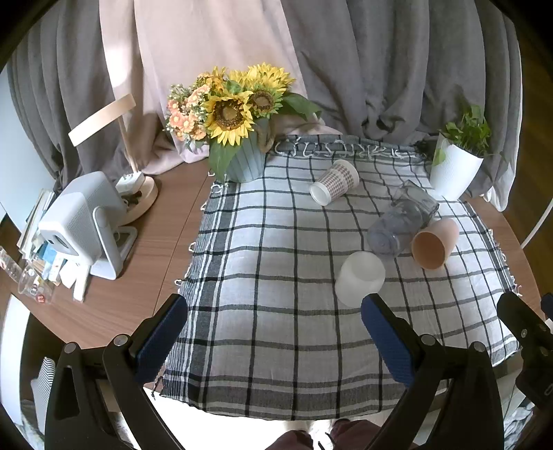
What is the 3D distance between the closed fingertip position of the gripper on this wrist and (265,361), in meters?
0.184

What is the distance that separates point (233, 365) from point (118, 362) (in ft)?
0.786

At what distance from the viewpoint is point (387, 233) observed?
0.982 ft

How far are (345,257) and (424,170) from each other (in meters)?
0.439

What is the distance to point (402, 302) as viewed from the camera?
28.4 cm

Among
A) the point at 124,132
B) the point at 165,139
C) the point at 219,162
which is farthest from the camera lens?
the point at 165,139

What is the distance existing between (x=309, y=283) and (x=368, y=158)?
42.3cm

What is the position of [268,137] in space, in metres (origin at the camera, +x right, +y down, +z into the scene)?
(-0.012, -0.219, 0.446)

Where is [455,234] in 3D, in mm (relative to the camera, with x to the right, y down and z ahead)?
(348, -1, 298)

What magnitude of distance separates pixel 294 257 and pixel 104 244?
1.160 feet

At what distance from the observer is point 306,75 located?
466 mm

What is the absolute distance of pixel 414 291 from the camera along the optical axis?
29.2 centimetres

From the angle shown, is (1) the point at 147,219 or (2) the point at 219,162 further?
(1) the point at 147,219

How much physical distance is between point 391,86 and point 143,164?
78.8 cm

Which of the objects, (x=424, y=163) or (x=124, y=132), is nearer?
(x=124, y=132)

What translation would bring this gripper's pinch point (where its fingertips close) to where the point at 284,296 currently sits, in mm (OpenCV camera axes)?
(16, 58, 184)

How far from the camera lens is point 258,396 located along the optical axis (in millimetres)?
219

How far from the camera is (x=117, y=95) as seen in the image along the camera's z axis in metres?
0.386

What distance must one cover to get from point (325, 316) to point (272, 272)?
111 mm

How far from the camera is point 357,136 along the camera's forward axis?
54.1 centimetres

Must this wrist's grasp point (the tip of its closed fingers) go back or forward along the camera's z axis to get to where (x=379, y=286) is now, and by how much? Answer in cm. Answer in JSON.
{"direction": "forward", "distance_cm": 12.2}

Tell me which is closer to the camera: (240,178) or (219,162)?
(219,162)

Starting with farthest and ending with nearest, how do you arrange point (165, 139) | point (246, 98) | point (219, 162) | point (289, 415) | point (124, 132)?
point (165, 139), point (124, 132), point (219, 162), point (246, 98), point (289, 415)

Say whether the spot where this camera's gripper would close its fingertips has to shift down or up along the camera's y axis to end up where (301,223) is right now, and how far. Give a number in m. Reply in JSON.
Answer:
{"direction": "up", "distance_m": 0.056}

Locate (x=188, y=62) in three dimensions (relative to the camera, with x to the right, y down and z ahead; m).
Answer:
(-0.206, -0.416, 0.354)

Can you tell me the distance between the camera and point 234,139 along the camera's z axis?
33.2cm

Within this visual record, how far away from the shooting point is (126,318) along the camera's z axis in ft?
0.974
